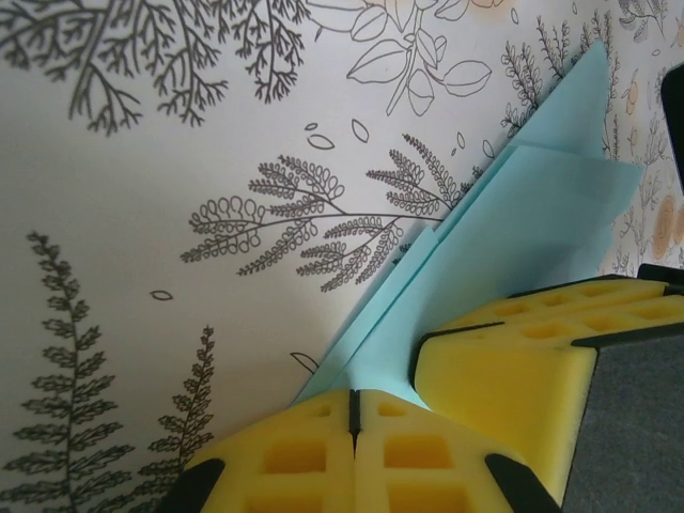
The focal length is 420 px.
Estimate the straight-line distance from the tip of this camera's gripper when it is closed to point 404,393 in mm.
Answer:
20

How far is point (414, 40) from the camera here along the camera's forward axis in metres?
0.091

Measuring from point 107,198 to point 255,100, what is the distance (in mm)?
28

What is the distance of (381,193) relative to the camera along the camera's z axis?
0.302ft

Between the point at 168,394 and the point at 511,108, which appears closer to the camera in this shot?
the point at 168,394

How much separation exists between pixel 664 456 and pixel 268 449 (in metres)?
0.074

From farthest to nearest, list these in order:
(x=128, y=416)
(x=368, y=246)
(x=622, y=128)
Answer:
(x=622, y=128), (x=368, y=246), (x=128, y=416)

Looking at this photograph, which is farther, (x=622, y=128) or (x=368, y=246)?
(x=622, y=128)

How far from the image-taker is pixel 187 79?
0.204 feet

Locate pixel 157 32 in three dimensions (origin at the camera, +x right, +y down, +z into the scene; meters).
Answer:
(-0.027, -0.032, 0.059)

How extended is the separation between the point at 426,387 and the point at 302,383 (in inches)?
1.30

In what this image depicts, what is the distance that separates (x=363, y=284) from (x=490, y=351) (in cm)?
3.1

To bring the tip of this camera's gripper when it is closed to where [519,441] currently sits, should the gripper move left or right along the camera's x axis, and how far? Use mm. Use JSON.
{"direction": "right", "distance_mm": 34}

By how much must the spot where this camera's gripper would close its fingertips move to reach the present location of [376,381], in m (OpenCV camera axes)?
(0.006, -0.004, 0.007)

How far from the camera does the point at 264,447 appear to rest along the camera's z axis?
6.9 centimetres

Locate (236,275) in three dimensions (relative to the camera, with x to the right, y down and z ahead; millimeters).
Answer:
(-19, 3, 73)

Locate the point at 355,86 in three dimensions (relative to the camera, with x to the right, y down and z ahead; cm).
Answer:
(0.2, -3.4, 8.2)

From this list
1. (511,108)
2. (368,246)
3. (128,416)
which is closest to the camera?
(128,416)

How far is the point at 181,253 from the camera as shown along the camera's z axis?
6.6 centimetres

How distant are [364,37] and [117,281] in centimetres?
6.4

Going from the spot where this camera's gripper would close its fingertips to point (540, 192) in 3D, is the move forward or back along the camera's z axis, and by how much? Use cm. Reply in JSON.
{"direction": "forward", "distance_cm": 4.1}

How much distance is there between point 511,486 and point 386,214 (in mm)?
57

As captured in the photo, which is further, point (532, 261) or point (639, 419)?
point (532, 261)

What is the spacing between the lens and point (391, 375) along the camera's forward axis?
10.4cm

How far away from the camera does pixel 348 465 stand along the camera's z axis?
62 mm

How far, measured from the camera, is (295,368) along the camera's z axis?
0.277 feet

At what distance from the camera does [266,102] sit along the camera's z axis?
71mm
